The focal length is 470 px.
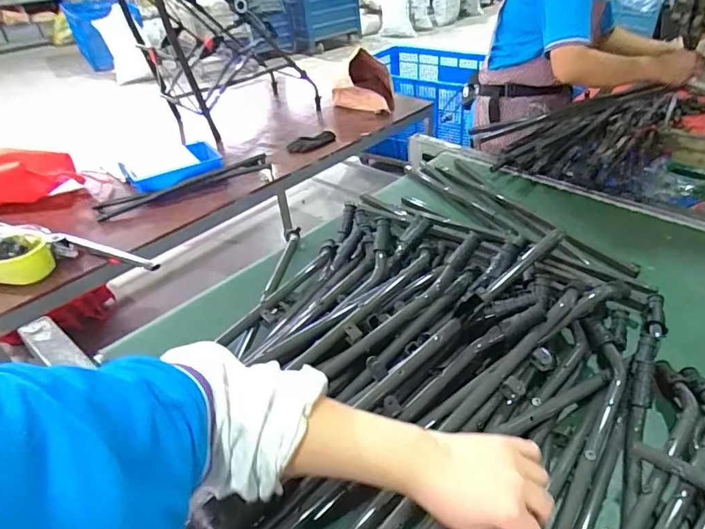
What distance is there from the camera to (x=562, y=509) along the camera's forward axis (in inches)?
19.72

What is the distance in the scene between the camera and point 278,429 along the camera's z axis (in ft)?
1.184

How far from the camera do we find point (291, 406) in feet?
1.219

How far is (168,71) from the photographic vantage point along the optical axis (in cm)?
205.0

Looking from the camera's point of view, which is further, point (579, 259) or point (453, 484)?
point (579, 259)

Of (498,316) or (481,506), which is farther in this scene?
(498,316)

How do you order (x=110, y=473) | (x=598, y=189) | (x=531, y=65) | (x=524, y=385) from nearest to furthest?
(x=110, y=473)
(x=524, y=385)
(x=598, y=189)
(x=531, y=65)

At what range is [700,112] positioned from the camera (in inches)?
61.96

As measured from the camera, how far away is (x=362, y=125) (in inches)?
90.61

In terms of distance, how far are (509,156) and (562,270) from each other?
46.4 centimetres

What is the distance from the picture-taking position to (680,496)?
1.549ft

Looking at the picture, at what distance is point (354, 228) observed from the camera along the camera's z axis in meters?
0.928

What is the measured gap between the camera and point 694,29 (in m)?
1.086

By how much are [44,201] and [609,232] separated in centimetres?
177.0

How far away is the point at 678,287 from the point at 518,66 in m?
0.779

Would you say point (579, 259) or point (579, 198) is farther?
point (579, 198)

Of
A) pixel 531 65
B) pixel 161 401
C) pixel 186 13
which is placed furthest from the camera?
pixel 186 13

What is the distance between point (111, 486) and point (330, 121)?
2272 mm

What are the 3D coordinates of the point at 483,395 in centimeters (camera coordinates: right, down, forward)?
(17.4, 17.2, 59.1)

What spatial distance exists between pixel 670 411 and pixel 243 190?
1487mm

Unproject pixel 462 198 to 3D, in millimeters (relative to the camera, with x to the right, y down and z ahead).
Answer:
(273, -158, 1132)

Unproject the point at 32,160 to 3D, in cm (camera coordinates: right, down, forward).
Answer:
(-106.5, -34.2, 175.3)

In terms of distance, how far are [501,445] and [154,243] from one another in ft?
4.352
